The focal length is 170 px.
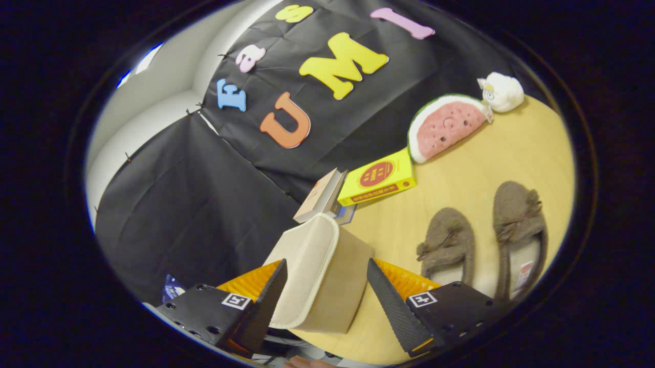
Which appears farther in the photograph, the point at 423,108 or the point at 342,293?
the point at 423,108

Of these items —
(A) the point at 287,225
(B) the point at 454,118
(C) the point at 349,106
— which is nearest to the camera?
(B) the point at 454,118

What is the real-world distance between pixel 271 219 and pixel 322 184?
1.925 feet

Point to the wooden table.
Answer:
(460, 174)

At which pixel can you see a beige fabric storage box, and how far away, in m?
[317, 266], 0.217 m

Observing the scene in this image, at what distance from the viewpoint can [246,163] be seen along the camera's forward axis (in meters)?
1.093

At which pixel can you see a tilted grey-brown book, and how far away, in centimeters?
[320,197], 60.4 centimeters

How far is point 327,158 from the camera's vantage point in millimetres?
918

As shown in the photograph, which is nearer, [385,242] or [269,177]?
[385,242]

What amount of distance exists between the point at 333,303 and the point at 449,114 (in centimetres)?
56.4

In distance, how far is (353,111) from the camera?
0.708 meters

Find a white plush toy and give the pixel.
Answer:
(501, 92)

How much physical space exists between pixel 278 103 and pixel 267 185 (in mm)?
646

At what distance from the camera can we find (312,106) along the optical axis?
2.476ft

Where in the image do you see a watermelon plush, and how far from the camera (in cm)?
(445, 125), 34.0 cm

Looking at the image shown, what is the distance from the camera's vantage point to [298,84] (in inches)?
27.03

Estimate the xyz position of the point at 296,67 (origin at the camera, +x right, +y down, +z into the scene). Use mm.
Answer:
(-186, -715, 614)

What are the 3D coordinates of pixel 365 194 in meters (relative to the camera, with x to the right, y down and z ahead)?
(0.101, 0.028, 0.495)

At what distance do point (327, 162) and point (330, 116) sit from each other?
306mm

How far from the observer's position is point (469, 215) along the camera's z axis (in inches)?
8.83

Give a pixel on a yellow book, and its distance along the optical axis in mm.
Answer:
(378, 179), 488 mm

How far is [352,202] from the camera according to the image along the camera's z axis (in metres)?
0.533

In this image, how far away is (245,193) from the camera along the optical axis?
1.021m
